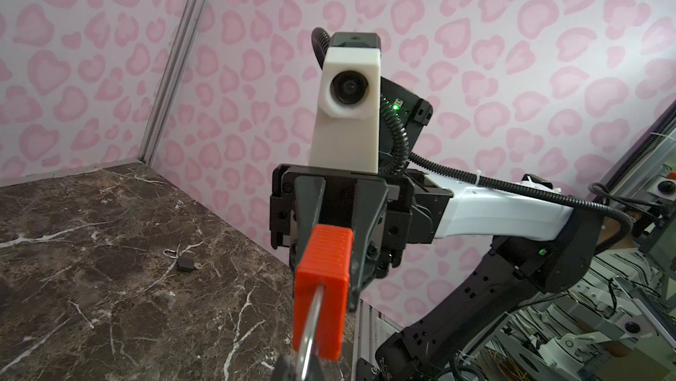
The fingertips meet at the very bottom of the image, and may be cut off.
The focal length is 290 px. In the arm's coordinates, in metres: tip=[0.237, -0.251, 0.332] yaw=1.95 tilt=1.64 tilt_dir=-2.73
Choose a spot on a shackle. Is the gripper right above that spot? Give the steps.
Shackle: at (307, 337)
Going straight down, the gripper lands at: (292, 373)
Gap right in the picture: about -0.001 m
Gap up in the picture: about 0.004 m
Picture right, in the arm's axes = (cos(yaw), sin(yaw)) = (cos(1.95), sin(1.95)) = (-0.370, 0.929)
Picture up, in the arm's axes = (-sin(yaw), cos(yaw)) = (-0.929, -0.370)
Move = gap right * picture right + gap up * picture up = -0.001 * (-0.370, 0.929) + 0.004 * (-0.929, -0.370) = (-0.003, -0.002) m
Target = tip + move = (0.237, -0.251) + (-0.003, -0.002) = (0.234, -0.253) m
Distance to move = sqrt((-0.003)^2 + (-0.002)^2) = 0.004 m
Lined up (within 0.02 m)? 0.004 < 0.02, so yes
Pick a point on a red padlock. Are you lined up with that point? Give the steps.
Red padlock: at (320, 286)
Going straight down, the gripper lands at: (292, 373)
Gap right in the picture: about 0.004 m
Gap up in the picture: about 0.025 m
Picture right, in the arm's axes = (cos(yaw), sin(yaw)) = (cos(1.95), sin(1.95)) = (-0.370, 0.929)
Picture up, in the arm's axes = (-sin(yaw), cos(yaw)) = (-0.929, -0.370)
Move = gap right * picture right + gap up * picture up = 0.004 * (-0.370, 0.929) + 0.025 * (-0.929, -0.370) = (-0.025, -0.006) m
Target = tip + move = (0.237, -0.251) + (-0.025, -0.006) = (0.212, -0.257) m
Distance to move = sqrt((-0.025)^2 + (-0.006)^2) = 0.026 m
Lined up (within 0.02 m)? 0.026 >= 0.02, so no
